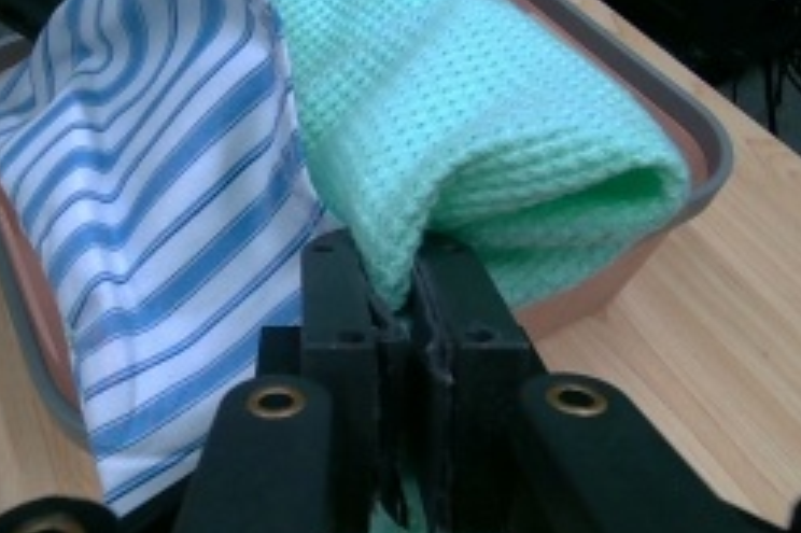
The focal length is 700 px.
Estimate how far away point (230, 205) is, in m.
0.11
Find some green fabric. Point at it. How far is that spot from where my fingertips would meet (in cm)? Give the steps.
Where the fingertips would meet: pixel (377, 279), depth ≈ 11.2 cm
Green fabric: pixel (476, 140), depth ≈ 8.9 cm
Ahead = object depth − fingertip depth = 8.9 − 11.2 = -2.3 cm
Right of the fingertips ≈ 1.1 cm
Down from the fingertips ≈ -1.9 cm
Distance = √(ahead² + right² + down²) = √((-2.3)² + 1.1² + (-1.9)²) = 3.2 cm
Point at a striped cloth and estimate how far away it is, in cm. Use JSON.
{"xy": [140, 134], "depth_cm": 12.4}
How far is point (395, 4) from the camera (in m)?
0.12
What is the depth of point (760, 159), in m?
0.40
